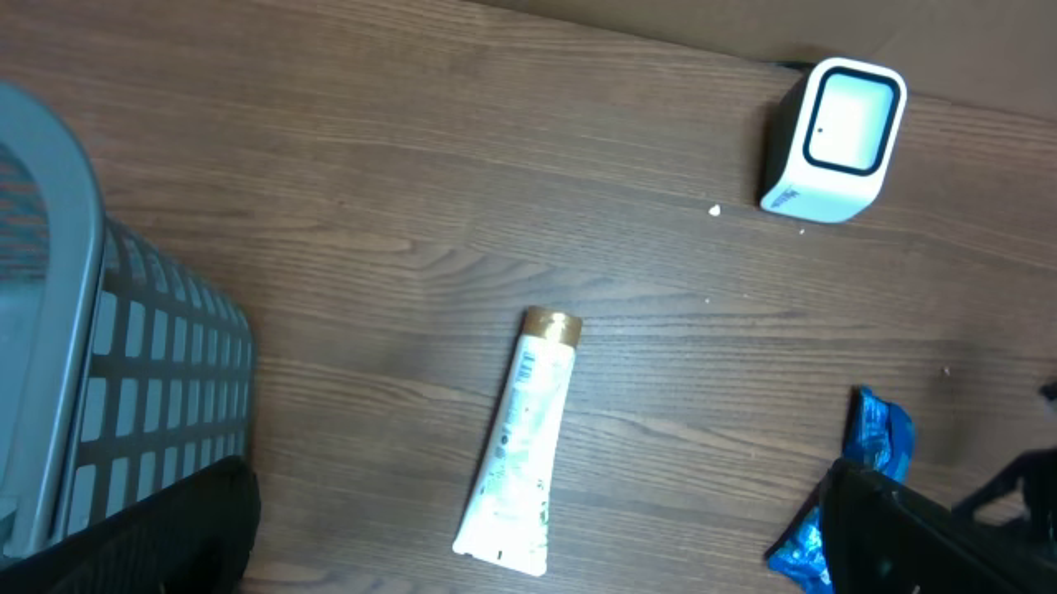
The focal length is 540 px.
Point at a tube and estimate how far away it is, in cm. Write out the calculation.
Location: (501, 537)
Edge pixels: (497, 563), (572, 316)
Apparent span = sqrt((572 - 497)^2 + (563 - 316)^2) = 258 px
Actual span ≈ 21.0 cm
Distance from the camera = focal length * actual span / apparent span = 540 * 21.0 / 258 = 44.0 cm
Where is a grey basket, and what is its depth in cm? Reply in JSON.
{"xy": [126, 339], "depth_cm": 24.1}
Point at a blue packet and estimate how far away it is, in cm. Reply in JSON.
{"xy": [879, 434], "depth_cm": 47.1}
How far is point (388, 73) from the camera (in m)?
0.514
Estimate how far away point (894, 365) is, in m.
0.506
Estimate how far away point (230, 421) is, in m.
0.379
